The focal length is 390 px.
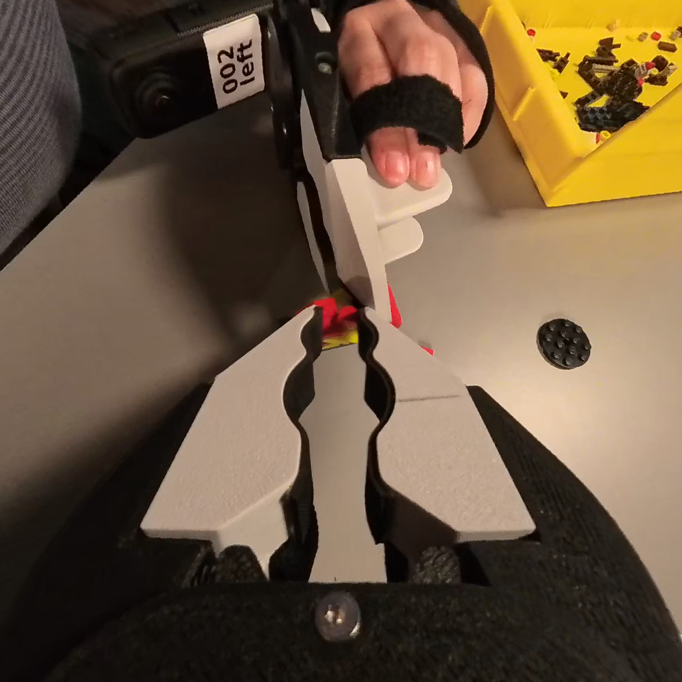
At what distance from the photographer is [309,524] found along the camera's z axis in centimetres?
18.2

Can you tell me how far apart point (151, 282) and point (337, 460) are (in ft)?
0.458

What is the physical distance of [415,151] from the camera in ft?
0.534

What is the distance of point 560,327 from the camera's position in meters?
0.242

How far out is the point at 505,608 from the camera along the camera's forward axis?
1.98 inches

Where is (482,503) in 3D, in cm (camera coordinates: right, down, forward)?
(2.5, 2.9, 6.8)

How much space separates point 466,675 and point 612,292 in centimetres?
28.3

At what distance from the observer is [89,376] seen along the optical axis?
0.632 feet

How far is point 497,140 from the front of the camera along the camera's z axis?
295mm

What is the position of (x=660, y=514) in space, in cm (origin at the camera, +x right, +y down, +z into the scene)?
(17.5, 9.5, 21.2)

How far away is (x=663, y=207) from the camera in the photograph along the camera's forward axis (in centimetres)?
29.7

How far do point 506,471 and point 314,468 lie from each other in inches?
5.28

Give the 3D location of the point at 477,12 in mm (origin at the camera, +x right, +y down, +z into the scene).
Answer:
(98, -236, 284)

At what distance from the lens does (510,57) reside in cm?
26.2

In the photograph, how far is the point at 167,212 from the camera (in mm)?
232

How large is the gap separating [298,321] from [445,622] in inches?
3.47

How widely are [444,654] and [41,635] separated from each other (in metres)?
0.053
